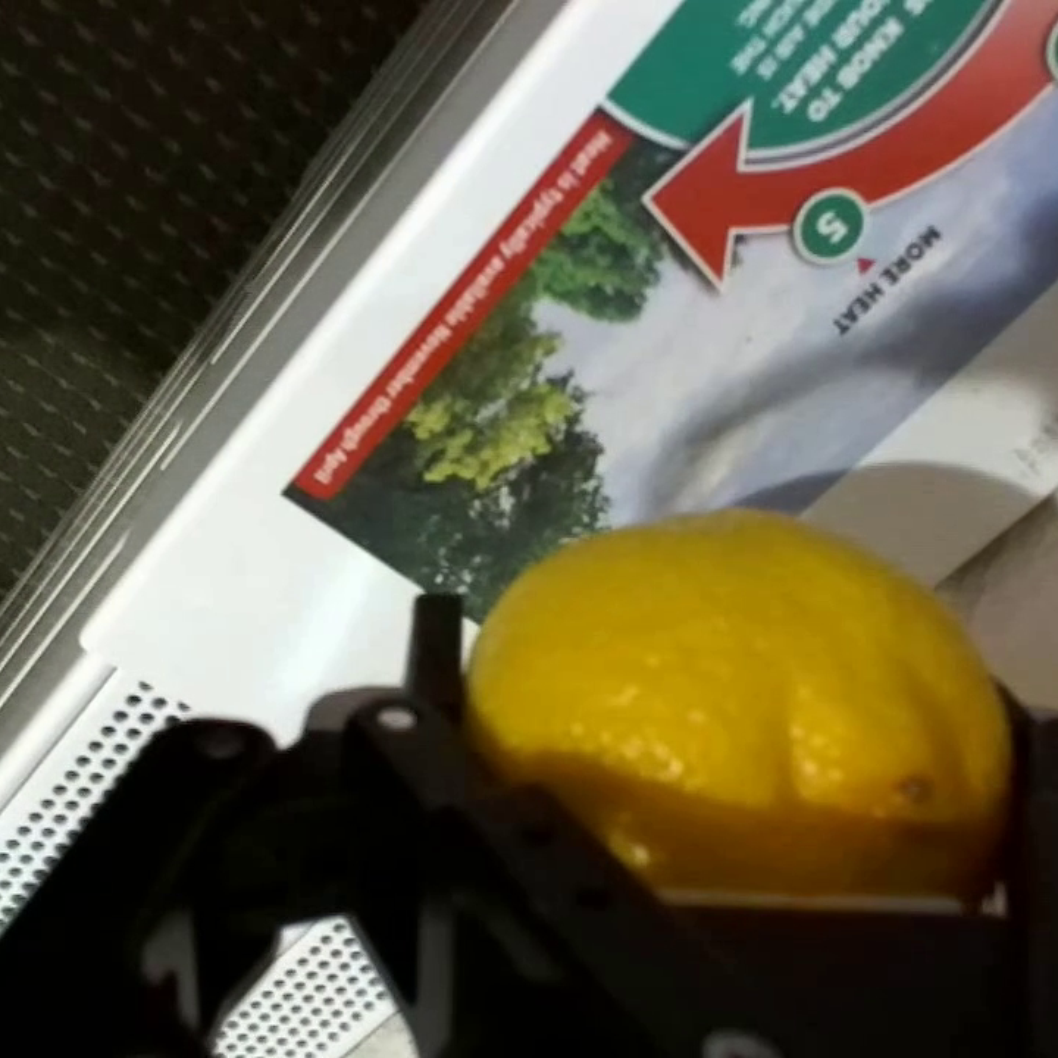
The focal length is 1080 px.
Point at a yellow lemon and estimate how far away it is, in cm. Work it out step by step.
Position in the image: (744, 660)
Endpoints: (469, 709), (1004, 709)
Size in pixels = 1004 - 469 = 535 px
Actual size ~ 6.5 cm
Distance from the camera = focal length * actual size / size in pixels = 1080 * 6.5 / 535 = 13.1 cm
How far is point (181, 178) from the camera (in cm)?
73.4
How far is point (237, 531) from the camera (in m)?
0.19
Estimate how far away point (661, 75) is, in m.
0.15
